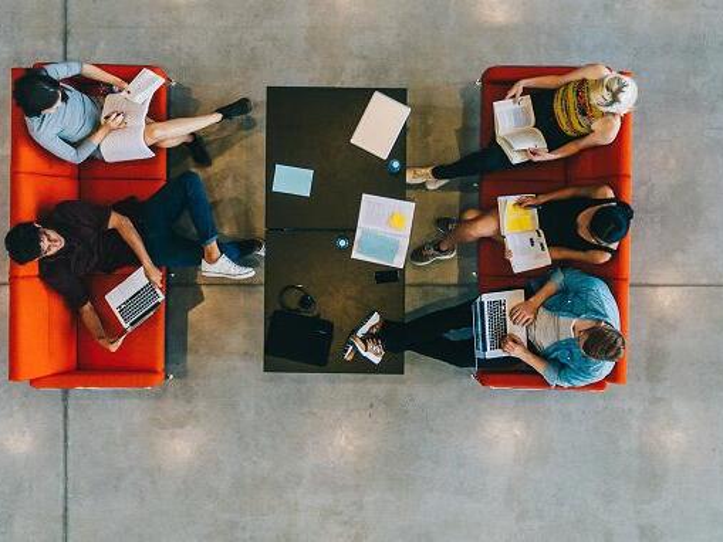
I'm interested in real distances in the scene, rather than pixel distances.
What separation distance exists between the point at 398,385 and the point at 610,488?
1482 mm

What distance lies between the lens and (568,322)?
2.91m

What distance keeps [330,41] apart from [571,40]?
1.54 meters

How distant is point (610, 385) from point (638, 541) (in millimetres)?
990

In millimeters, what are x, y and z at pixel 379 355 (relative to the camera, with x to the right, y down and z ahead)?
(99, 447, 3184)

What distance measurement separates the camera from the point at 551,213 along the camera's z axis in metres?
3.13

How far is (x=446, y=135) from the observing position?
384 centimetres

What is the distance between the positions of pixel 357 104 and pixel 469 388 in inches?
73.3

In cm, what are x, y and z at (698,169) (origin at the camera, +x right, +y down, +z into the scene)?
(215, -65, 377)

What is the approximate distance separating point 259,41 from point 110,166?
3.99 ft

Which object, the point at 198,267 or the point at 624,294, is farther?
the point at 198,267

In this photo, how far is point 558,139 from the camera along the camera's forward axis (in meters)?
3.20

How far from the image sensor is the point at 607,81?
2.82 metres

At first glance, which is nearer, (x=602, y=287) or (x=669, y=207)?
(x=602, y=287)

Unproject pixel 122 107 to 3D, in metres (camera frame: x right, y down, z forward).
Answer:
(-1.31, -0.90, 3.36)

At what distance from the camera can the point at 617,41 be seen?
3.78 metres

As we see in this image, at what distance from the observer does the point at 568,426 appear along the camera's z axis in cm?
376

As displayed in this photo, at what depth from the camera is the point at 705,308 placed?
377cm

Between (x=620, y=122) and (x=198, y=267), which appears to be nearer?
(x=620, y=122)

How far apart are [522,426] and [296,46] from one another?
9.19ft

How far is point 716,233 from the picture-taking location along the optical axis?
3.77m
